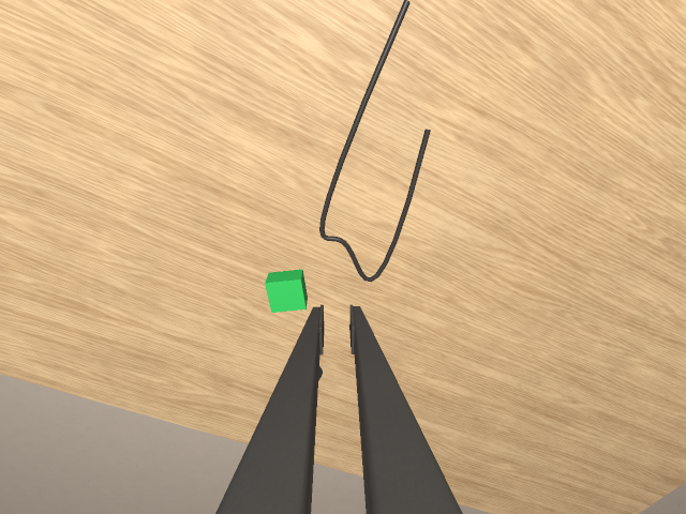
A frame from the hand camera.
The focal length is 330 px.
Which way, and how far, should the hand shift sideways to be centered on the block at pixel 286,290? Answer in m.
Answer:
Approximately 0.061 metres left.
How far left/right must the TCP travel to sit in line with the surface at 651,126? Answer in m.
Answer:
That's 0.349 metres right.
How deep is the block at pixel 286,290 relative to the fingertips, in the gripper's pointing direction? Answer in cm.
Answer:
22.8 centimetres ahead.
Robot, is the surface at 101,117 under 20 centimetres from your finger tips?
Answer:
no
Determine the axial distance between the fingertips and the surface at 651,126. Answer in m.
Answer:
Approx. 0.262 metres.
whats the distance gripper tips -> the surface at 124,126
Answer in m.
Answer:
About 0.344 metres.
